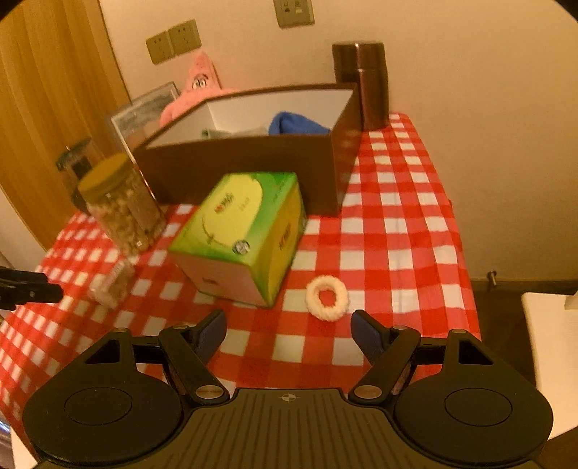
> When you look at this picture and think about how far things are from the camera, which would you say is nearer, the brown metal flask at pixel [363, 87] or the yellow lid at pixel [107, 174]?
the yellow lid
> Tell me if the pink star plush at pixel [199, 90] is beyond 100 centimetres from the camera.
no
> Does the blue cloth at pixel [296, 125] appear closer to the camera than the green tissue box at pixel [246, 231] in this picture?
no
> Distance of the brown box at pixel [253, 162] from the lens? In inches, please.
12.8 inches
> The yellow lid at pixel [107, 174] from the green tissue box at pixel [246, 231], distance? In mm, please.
235 millimetres
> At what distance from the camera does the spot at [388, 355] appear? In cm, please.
8.0 centimetres
